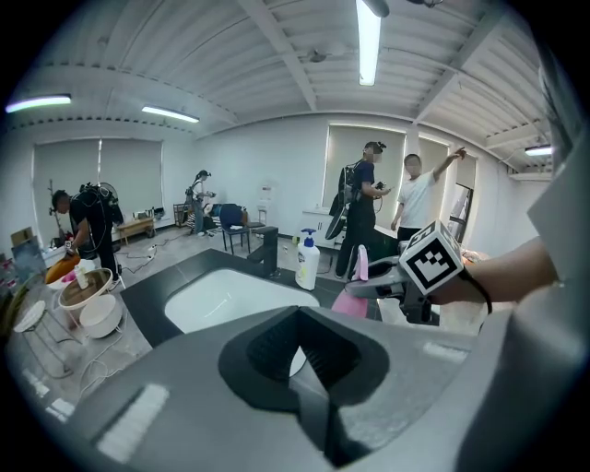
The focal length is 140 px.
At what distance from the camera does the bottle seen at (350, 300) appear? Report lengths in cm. The range from the camera to the bottle seen at (350, 300) is 24.3 cm.
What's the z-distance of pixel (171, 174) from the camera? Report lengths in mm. Pixel (171, 174) appears at a camera distance of 2959 mm.
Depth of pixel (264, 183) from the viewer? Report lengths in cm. Pixel (264, 183) is at a depth of 299.1 cm.
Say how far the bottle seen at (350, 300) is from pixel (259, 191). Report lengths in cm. As the crow flies, the bottle seen at (350, 300) to pixel (259, 191) is 302.0 cm.
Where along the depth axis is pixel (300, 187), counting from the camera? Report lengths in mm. Along the camera's viewing axis, pixel (300, 187) is 2792 mm out.
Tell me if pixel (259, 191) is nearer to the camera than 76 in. no
